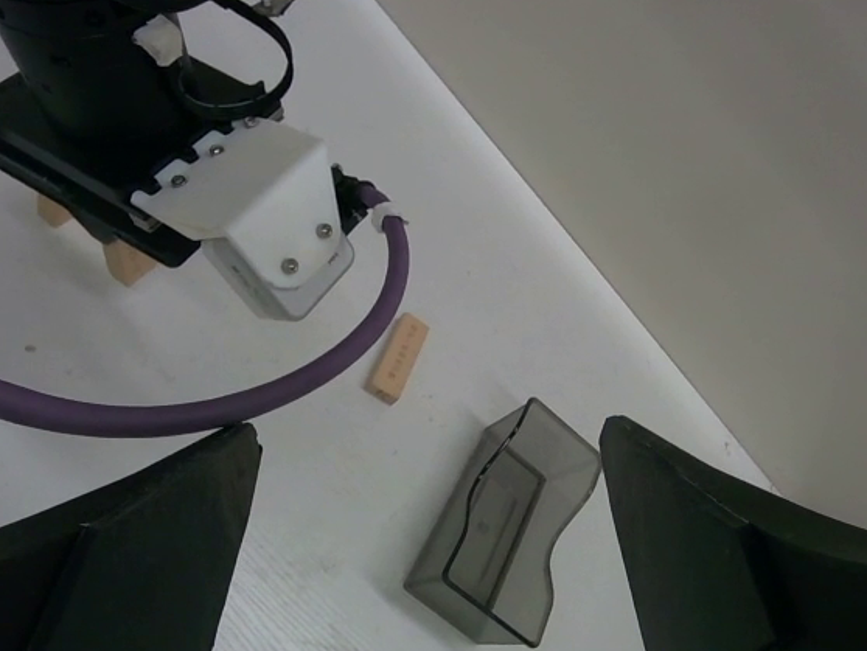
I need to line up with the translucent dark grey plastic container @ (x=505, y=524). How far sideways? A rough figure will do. Roughly 5 cm to the right for the translucent dark grey plastic container @ (x=505, y=524).
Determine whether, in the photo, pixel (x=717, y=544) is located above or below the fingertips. Pixel (x=717, y=544) appears below the fingertips in the photo.
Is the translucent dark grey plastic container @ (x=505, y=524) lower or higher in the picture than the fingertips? In the picture, the translucent dark grey plastic container @ (x=505, y=524) appears lower than the fingertips.
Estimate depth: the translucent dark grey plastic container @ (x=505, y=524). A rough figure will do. It's roughly 48 cm from the lens.
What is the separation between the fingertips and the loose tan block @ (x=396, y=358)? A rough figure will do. approx 33 cm
